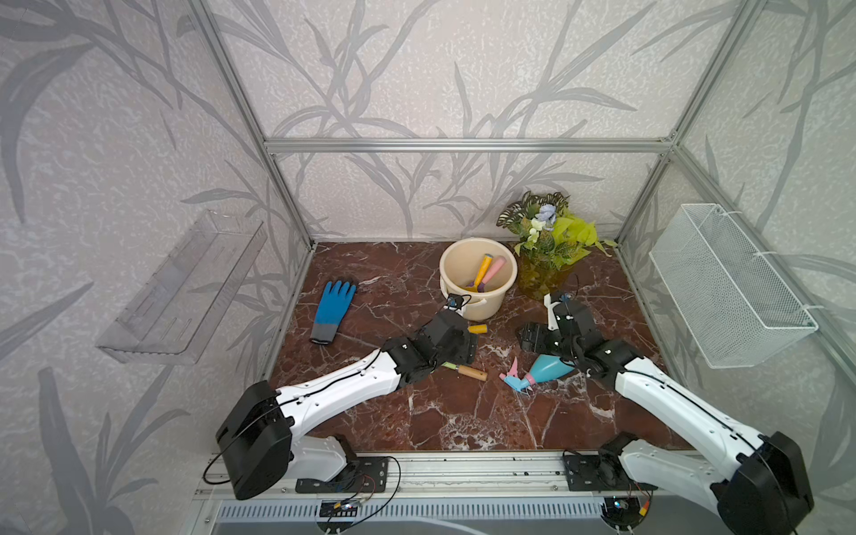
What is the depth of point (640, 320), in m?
1.019
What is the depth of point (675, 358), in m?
0.983
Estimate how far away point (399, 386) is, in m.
0.562
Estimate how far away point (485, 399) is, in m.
0.863
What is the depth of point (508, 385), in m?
0.880
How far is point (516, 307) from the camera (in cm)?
103.9
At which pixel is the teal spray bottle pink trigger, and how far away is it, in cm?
(547, 367), 85.6 cm
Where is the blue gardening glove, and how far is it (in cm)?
(334, 302), 104.5 cm
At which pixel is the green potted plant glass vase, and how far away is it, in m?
(551, 239), 0.938 m
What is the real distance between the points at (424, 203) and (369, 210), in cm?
20.0
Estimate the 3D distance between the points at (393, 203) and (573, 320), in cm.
76.0
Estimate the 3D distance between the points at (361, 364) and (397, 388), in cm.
8.0
